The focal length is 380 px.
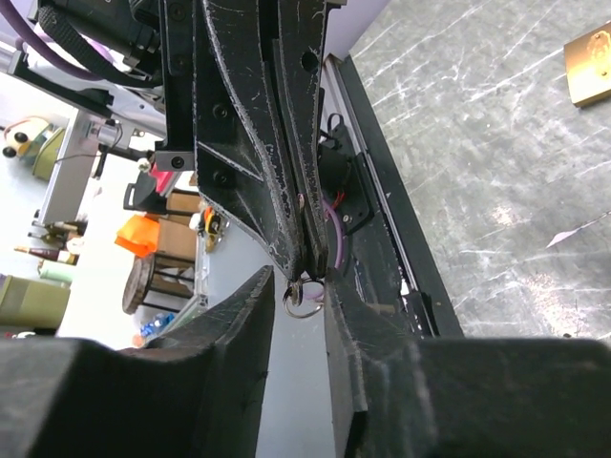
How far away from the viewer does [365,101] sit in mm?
596

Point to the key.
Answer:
(304,297)

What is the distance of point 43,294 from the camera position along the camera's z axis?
6.751 feet

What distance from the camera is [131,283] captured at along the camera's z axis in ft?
7.097

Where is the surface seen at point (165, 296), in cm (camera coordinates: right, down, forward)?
(-85.7, 40.4, 218.2)

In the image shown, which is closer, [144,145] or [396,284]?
[396,284]

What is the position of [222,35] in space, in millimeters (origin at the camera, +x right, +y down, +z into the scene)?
(-31, -67, 130)

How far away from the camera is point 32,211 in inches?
95.45

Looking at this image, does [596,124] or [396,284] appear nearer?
[596,124]

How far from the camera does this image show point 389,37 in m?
0.592

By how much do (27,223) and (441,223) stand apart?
276.4 centimetres

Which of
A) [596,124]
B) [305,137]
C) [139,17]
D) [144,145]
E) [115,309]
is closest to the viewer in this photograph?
[305,137]

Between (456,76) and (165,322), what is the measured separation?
1.958 m

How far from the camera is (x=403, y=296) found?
1.377ft

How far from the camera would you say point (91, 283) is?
2229 millimetres

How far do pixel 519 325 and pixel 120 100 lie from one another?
49.1 cm

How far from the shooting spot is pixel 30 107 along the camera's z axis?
2.482m

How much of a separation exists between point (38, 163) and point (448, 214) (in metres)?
2.951
